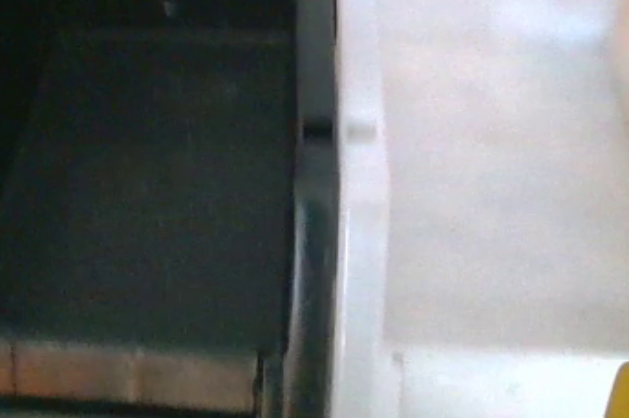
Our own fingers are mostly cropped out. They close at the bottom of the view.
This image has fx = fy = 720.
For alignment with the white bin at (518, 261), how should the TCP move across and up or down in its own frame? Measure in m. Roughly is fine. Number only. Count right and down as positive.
[0.09, 0.06]
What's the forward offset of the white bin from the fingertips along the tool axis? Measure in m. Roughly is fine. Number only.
0.12
